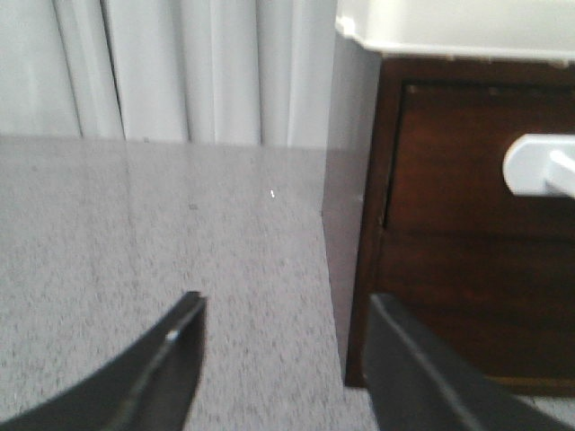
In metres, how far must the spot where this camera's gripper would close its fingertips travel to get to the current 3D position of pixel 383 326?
0.025

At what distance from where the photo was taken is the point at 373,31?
22.5 centimetres

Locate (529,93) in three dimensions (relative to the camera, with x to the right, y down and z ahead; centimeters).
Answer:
(12.1, -5.2, 22.3)

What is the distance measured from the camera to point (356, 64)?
305 mm

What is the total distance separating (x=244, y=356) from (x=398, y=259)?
0.140 metres

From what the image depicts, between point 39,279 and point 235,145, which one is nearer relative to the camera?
point 39,279

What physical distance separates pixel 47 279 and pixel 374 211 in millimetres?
321

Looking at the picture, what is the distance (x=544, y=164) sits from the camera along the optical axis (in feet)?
0.763

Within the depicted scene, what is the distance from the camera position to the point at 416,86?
8.72 inches

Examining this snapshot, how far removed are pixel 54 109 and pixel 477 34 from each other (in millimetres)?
763

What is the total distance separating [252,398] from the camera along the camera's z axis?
29.2 cm

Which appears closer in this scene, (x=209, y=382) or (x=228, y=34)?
(x=209, y=382)

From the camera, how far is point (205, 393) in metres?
0.295

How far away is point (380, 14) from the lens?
22.0cm

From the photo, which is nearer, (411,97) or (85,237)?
(411,97)

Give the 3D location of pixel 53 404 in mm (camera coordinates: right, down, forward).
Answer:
(-35, 31, 66)

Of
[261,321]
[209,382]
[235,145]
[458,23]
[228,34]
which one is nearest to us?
[458,23]

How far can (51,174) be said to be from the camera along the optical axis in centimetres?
64.8

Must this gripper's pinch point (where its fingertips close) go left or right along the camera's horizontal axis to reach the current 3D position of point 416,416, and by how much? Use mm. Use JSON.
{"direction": "right", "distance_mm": 27}

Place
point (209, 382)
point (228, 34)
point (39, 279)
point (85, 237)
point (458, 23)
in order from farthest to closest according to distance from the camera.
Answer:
point (228, 34) → point (85, 237) → point (39, 279) → point (209, 382) → point (458, 23)

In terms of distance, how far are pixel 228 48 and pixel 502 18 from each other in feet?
1.904

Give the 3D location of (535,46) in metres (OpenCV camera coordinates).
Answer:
(0.120, -0.073, 0.217)

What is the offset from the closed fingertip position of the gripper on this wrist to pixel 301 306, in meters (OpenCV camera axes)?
(0.012, 0.061, 0.266)

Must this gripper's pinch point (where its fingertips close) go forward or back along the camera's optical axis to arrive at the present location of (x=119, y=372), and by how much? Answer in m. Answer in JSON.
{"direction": "back", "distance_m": 0.040}

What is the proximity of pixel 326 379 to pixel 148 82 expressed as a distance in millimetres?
605

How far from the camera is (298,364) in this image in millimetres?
320

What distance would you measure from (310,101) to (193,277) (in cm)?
44.7
